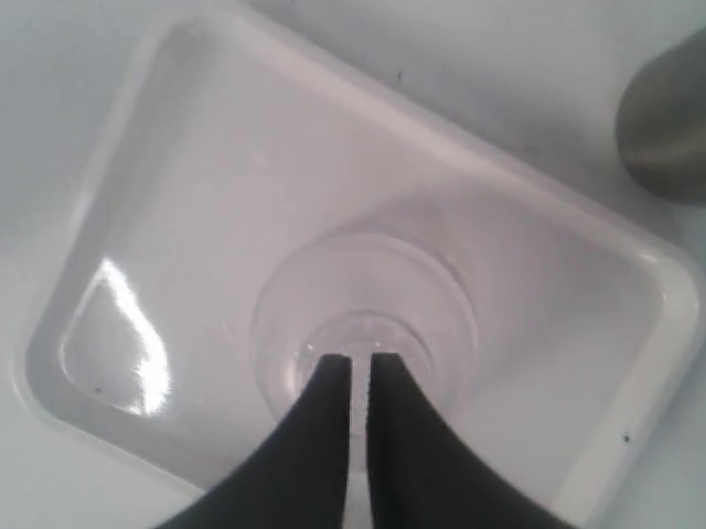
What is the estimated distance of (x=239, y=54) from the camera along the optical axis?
8.65 inches

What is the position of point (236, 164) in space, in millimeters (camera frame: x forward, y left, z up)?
(224, 47, 31)

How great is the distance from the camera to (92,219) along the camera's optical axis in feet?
0.716

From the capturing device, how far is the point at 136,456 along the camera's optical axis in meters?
0.221

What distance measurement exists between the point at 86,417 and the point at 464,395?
6.12 inches

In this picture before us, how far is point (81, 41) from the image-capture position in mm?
225

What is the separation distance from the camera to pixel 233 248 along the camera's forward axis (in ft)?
0.742

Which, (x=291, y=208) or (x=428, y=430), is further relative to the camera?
(x=291, y=208)

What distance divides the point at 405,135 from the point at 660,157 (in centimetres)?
9.4

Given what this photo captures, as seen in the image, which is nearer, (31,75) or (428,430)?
(428,430)

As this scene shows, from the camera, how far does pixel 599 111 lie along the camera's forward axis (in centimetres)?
22.3

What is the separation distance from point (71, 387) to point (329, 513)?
20.1 centimetres

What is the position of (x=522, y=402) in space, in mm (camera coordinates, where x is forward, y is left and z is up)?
(228, -71, -68)

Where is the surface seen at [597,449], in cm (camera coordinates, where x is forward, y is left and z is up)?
(22.9, -10.2, -8.7)

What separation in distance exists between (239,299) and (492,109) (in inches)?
5.13

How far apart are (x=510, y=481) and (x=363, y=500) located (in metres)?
0.062

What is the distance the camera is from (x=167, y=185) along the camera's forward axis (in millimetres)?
225

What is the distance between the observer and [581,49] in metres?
0.220

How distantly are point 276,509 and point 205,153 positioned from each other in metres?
0.182

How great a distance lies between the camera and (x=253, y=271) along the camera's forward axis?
0.226m

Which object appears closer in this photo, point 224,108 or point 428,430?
point 428,430
